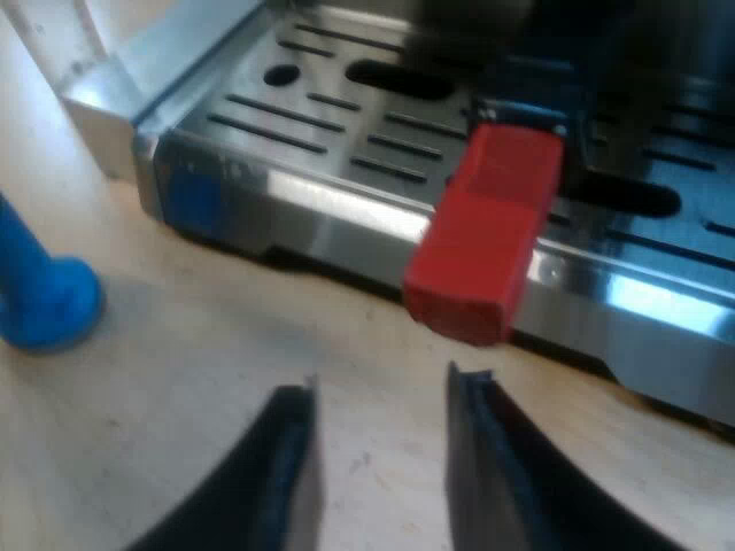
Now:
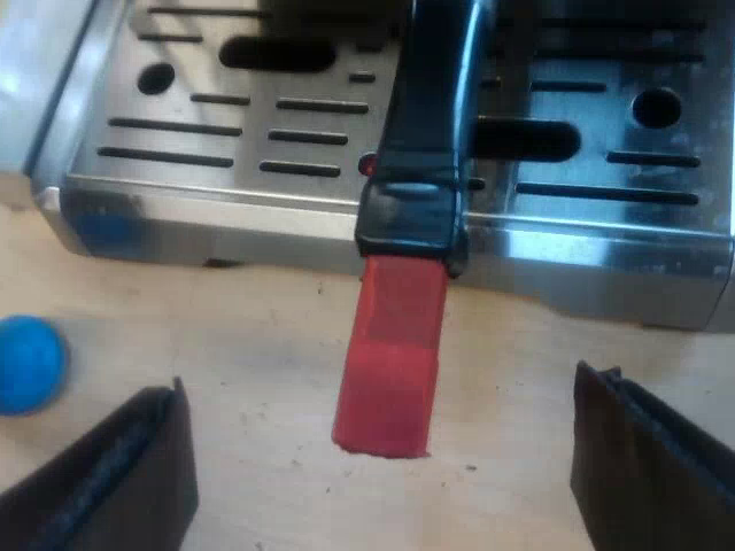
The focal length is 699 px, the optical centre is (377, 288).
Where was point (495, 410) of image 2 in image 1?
hidden
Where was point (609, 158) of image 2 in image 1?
[709, 228]
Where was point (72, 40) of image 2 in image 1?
[219, 38]
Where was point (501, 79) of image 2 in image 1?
[609, 141]
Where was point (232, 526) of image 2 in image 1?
hidden
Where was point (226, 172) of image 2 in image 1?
[318, 157]
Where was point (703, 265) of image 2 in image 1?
out of view
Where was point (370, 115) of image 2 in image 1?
[472, 142]
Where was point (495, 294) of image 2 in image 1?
[552, 360]
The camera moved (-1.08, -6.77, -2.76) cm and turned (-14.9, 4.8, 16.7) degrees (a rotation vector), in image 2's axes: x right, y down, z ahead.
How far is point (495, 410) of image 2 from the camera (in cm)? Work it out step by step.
In image 1: hidden, so can't triangulate
Depth ≈ 30.5 cm
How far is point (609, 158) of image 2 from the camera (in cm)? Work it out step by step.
In image 1: (709, 228)
Lens distortion: small
With the camera's turn undone = (709, 228) rotated by (14.9, -4.8, -16.7) degrees = (603, -47)
Parallax in y = -47 − 158 = -205 px
Pixels from centre = -47 − 288 = -335 px
Depth = (focal length × move down − pixels from centre × move ahead) / parallax = (699 × (-6.77) − (-335) × (-2.76)) / (-205) = (-4732.23 − 924.6) / (-205) = -5656.83 / (-205) = 27.6 cm
